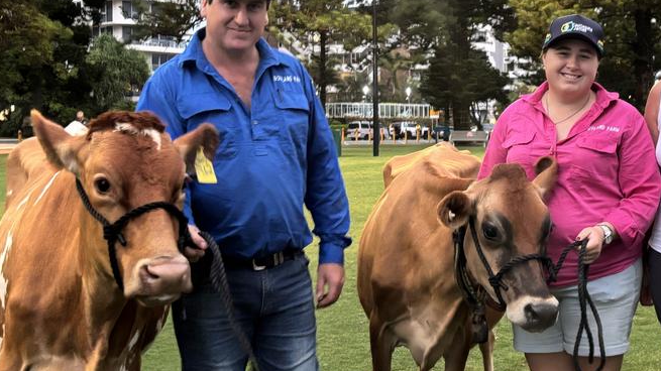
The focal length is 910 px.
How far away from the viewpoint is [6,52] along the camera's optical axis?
31.4 metres

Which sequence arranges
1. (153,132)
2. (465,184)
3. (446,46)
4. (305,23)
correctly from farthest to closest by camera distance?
(446,46), (305,23), (465,184), (153,132)

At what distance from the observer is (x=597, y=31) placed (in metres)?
3.75

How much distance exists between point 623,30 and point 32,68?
82.2ft

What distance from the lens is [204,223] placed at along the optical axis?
3.48 m

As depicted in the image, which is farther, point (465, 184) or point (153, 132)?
point (465, 184)

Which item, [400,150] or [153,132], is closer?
[153,132]

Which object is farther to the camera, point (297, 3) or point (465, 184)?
point (297, 3)

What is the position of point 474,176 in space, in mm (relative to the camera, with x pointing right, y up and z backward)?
(861, 51, -5361)

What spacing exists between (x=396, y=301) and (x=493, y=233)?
998 mm

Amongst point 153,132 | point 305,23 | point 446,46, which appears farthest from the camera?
point 446,46

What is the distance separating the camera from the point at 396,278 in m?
4.57

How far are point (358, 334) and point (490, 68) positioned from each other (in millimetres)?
44660

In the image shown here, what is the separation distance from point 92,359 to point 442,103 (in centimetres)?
4945

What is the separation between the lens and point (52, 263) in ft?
11.5

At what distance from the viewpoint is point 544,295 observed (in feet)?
11.6

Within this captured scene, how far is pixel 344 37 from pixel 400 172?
38540mm

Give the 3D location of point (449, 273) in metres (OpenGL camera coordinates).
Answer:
(0.58, -0.43, -4.36)

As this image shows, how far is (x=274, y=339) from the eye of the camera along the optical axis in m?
3.62

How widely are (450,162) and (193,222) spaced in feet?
7.82

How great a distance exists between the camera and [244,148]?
3.41 meters

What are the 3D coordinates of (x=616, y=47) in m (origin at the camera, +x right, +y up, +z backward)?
(11.66, 5.63, -36.54)

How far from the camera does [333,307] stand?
8794 millimetres
